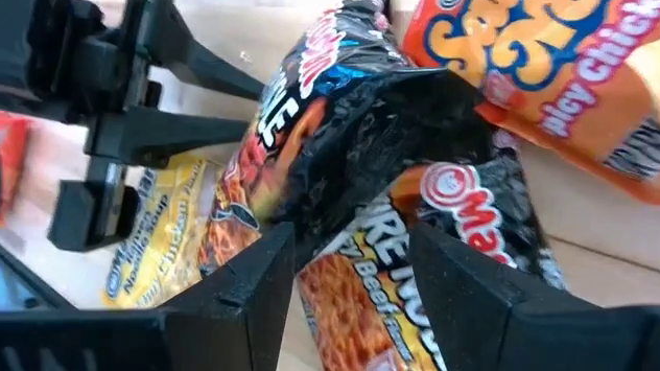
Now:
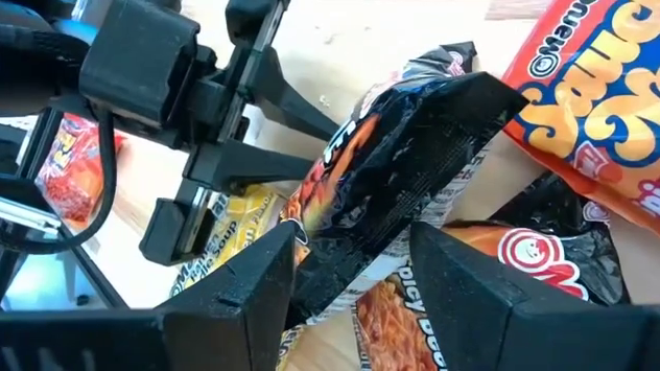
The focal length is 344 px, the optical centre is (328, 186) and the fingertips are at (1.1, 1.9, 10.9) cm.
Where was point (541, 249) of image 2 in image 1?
[459, 179]
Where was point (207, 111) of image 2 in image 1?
[99, 76]
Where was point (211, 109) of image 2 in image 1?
[103, 73]
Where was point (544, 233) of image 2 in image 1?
[461, 164]
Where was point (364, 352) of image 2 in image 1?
[307, 304]
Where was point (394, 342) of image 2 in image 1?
[332, 289]
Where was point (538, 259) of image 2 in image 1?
[456, 190]
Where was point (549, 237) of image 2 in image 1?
[465, 167]
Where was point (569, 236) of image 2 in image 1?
[483, 164]
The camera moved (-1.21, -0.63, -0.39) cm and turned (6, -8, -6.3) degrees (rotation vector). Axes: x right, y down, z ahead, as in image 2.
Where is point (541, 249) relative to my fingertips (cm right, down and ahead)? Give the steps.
Match in image 1: (459, 179)
Lens distortion: small
With the camera's turn undone = (459, 179) rotated by (-6, 8, 6.3) degrees = (516, 234)
Disparity in x = 516 − 541 = -25 px
Pixels from centre = 516 − 328 = 188 px
Depth = (focal length × move right − pixels from centre × move ahead) ÷ disparity = (344 × (-1.21) − 188 × (-0.39)) ÷ (-25) = (-416.24 − (-73.32)) ÷ (-25) = -342.92 ÷ (-25) = 13.7 cm
Right of the camera = (x − centre x) × depth ÷ focal length = (541 − 328) × 13.7 ÷ 344 = 8.5 cm
Down from the camera = (y − centre y) × depth ÷ focal length = (249 − 186) × 13.7 ÷ 344 = 2.5 cm
Offset = (right, down, depth) − fingertips = (8.5, 2.5, 13.7) − (1.1, 1.9, 10.9) = (7.4, 0.6, 2.8) cm
Is that point where the fingertips would close? no
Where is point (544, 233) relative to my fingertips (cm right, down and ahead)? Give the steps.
Match in image 1: (461, 164)
Lens distortion: small
With the camera's turn undone = (461, 164) rotated by (-6, 8, 6.3) degrees = (520, 218)
Disparity in x = 520 − 544 = -24 px
Pixels from centre = 520 − 328 = 192 px
Depth = (focal length × move right − pixels from centre × move ahead) ÷ disparity = (344 × (-1.21) − 192 × (-0.39)) ÷ (-24) = (-416.24 − (-74.88)) ÷ (-24) = -341.36 ÷ (-24) = 14.2 cm
Right of the camera = (x − centre x) × depth ÷ focal length = (544 − 328) × 14.2 ÷ 344 = 8.9 cm
Down from the camera = (y − centre y) × depth ÷ focal length = (233 − 186) × 14.2 ÷ 344 = 1.9 cm
Offset = (right, down, depth) − fingertips = (8.9, 1.9, 14.2) − (1.1, 1.9, 10.9) = (7.8, 0.0, 3.3) cm
Is that point where the fingertips would close? no
